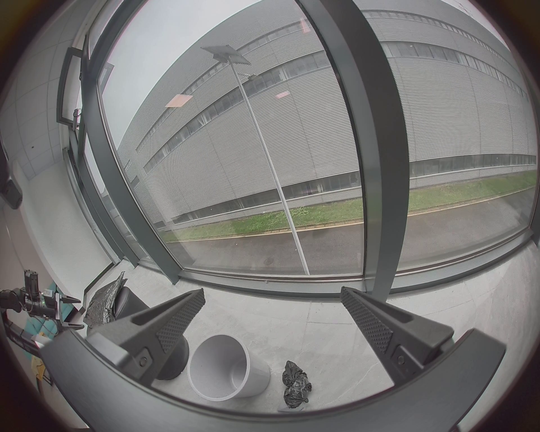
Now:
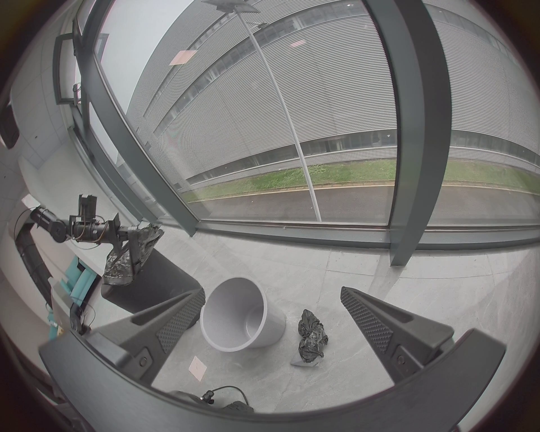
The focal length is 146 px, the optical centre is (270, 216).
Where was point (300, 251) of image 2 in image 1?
[282, 304]
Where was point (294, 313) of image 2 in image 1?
[278, 364]
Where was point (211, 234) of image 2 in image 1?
[194, 283]
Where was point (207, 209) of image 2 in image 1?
[191, 256]
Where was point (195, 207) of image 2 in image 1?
[179, 255]
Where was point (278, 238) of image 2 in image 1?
[261, 292]
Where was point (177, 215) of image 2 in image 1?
[159, 259]
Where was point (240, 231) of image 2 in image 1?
[223, 283]
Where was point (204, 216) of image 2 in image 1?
[187, 264]
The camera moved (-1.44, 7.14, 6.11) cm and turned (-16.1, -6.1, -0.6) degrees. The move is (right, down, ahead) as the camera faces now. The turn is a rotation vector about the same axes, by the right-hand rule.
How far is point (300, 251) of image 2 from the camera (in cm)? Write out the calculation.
Same point in image 1: (282, 304)
Lens distortion: too large to triangulate
Depth by eye ≈ 68.7 cm
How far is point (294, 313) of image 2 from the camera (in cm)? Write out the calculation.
Same point in image 1: (278, 364)
Lens distortion: too large to triangulate
Depth by eye ≈ 50.1 cm
